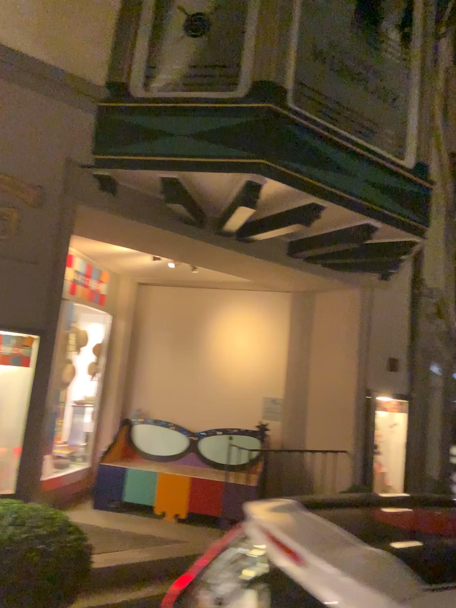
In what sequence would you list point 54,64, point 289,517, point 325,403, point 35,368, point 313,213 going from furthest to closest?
point 325,403, point 313,213, point 54,64, point 35,368, point 289,517

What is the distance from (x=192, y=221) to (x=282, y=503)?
2618mm

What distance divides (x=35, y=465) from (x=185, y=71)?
275cm

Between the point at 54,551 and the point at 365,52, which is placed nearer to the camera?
the point at 54,551

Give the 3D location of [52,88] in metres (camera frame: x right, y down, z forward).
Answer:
(-1.12, -1.34, 3.24)

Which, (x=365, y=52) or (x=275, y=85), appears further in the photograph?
(x=365, y=52)

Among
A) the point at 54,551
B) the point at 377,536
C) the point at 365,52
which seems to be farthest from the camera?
the point at 365,52

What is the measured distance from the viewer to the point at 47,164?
3.22m

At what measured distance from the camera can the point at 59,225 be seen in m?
3.31

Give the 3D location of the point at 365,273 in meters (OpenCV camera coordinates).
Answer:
(1.30, -0.23, 4.73)

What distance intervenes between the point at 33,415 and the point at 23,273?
86cm

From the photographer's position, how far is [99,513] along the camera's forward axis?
15.5ft

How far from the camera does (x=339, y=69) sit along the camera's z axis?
3811mm

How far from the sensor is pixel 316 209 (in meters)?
3.62

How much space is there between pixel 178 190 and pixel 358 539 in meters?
2.82

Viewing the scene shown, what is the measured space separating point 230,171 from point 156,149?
0.51m

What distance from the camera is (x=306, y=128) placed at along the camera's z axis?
3420 millimetres

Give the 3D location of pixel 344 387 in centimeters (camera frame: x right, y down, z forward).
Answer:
(114, 87, 492)

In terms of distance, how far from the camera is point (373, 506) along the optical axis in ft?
5.23

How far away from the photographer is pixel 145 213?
364 cm

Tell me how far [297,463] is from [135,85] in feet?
11.4

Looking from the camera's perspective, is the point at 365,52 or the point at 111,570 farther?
the point at 365,52

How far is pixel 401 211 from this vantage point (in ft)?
13.0
